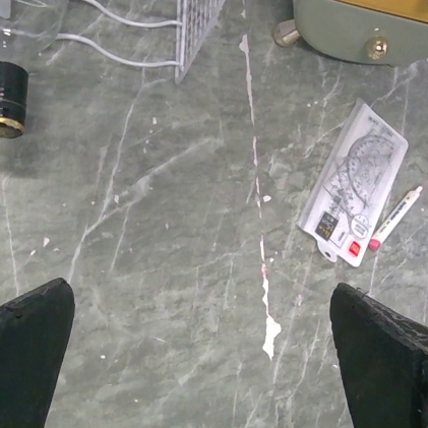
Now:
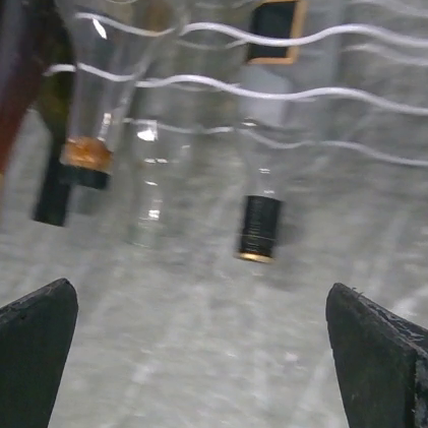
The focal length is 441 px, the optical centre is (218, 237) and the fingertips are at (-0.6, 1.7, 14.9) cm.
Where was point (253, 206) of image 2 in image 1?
out of view
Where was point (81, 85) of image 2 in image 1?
out of view
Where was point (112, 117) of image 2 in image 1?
out of view
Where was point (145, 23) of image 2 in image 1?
out of view
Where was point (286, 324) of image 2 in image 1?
[37, 210]
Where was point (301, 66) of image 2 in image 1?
out of view
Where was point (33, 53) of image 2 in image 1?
out of view
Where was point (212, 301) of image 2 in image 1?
out of view
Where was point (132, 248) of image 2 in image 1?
out of view
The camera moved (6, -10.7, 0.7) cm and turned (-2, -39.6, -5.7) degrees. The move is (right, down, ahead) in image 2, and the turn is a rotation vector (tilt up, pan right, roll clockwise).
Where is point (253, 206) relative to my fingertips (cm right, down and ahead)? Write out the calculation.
Same point in image 1: out of view, so can't triangulate
Depth by eye ≈ 31.5 cm
Right of the camera = (x − centre x) × depth / focal length = (253 − 218) × 31.5 / 441 = 2.5 cm
Down from the camera = (y − centre y) × depth / focal length = (206 − 237) × 31.5 / 441 = -2.2 cm
Offset = (right, down, depth) − fingertips = (2.5, -2.2, 31.5) − (-0.6, 1.7, 14.9) = (3.1, -3.9, 16.6) cm
Would the fingertips close on that exact spot? no
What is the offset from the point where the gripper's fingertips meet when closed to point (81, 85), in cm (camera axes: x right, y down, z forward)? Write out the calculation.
Same point in image 1: out of view, so can't triangulate
Depth by eye ≈ 25.8 cm
Right of the camera = (x − centre x) × depth / focal length = (81 − 218) × 25.8 / 441 = -8.0 cm
Down from the camera = (y − centre y) × depth / focal length = (85 − 237) × 25.8 / 441 = -8.9 cm
Offset = (right, down, depth) − fingertips = (-8.0, -8.9, 25.8) − (-0.6, 1.7, 14.9) = (-7.4, -10.6, 10.9) cm
Would the fingertips close on that exact spot? no
